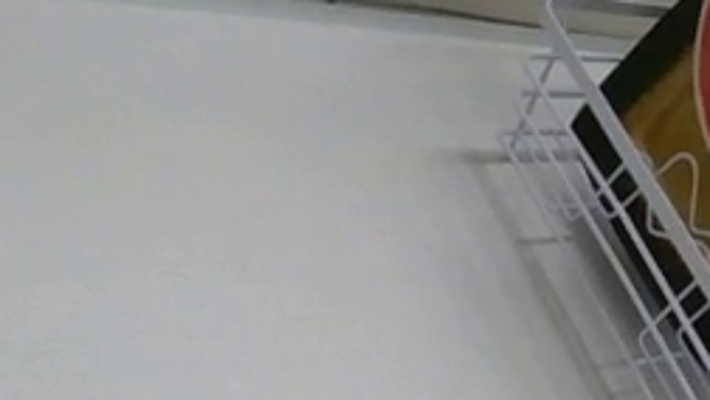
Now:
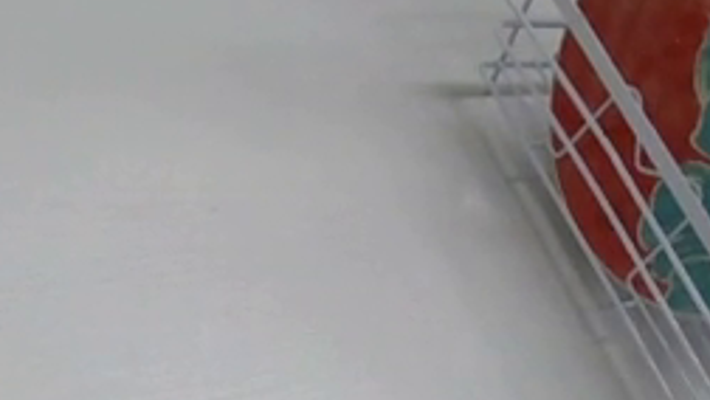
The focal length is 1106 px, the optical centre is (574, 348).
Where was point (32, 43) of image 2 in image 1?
[76, 109]
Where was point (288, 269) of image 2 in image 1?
[312, 324]
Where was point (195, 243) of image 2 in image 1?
[225, 299]
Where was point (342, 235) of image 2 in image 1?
[364, 293]
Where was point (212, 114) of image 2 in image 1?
[243, 176]
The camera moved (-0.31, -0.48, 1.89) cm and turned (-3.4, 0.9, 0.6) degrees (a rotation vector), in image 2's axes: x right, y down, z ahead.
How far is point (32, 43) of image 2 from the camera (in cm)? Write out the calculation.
Same point in image 1: (76, 109)
Lens distortion: small
With the camera's turn undone = (76, 109) rotated by (3.4, -0.9, -0.6) degrees = (45, 43)
Parallax in x = 45 − 32 = 13 px
Pixels from centre = 45 − 574 = -529 px
Depth = (focal length × move right − pixels from centre × move ahead) / parallax = (1106 × (-0.31) − (-529) × 1.89) / 13 = (-342.86 − (-999.81)) / 13 = 656.95 / 13 = 50.5 cm
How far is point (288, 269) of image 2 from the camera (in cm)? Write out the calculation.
Same point in image 1: (312, 324)
Lens distortion: small
With the camera's turn undone = (312, 324) rotated by (3.4, -0.9, -0.6) degrees = (292, 261)
Parallax in y = 261 − 269 = -8 px, too small to triangulate
Estimated depth ≈ 51.5 cm
